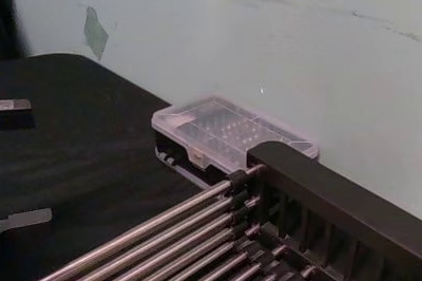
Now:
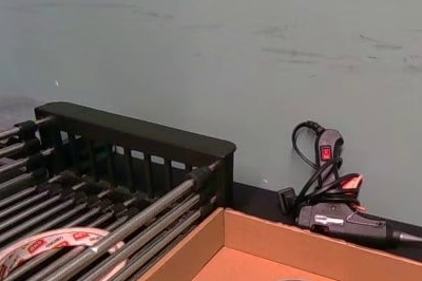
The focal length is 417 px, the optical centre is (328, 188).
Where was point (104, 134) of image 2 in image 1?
[334, 215]
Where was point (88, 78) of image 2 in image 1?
[298, 94]
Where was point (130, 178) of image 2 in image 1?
[350, 269]
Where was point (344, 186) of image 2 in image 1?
out of view
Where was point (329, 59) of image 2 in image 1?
out of view
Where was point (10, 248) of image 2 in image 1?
out of view
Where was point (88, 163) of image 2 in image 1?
[294, 224]
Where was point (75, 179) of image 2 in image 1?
[276, 238]
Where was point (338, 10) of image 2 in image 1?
out of view
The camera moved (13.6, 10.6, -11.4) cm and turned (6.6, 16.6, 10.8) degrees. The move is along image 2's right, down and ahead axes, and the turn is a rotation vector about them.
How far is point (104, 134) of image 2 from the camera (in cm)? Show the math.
Same point in image 1: (334, 215)
Lens distortion: small
Corrected for the turn = (334, 215) rotated by (-6.6, -16.6, -10.8) degrees = (220, 276)
Disparity in y = 276 - 134 = 142 px
Pixels from centre = 276 - 188 = 88 px
Depth = (focal length · move down - pixels from centre · move ahead) / disparity = (417 · 10.6 - 88 · (-11.4)) / 142 = (4420.2 - (-1003.2)) / 142 = 5423.4 / 142 = 38.2 cm
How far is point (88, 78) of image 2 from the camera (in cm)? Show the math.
Same point in image 1: (298, 94)
Lens distortion: small
Corrected for the turn = (298, 94) rotated by (-6.6, -16.6, -10.8) degrees = (159, 158)
Disparity in y = 158 - 78 = 80 px
Pixels from centre = 158 - 188 = -30 px
Depth = (focal length · move down - pixels from centre · move ahead) / disparity = (417 · 10.6 - (-30) · (-11.4)) / 80 = (4420.2 - 342) / 80 = 4078.2 / 80 = 51.0 cm
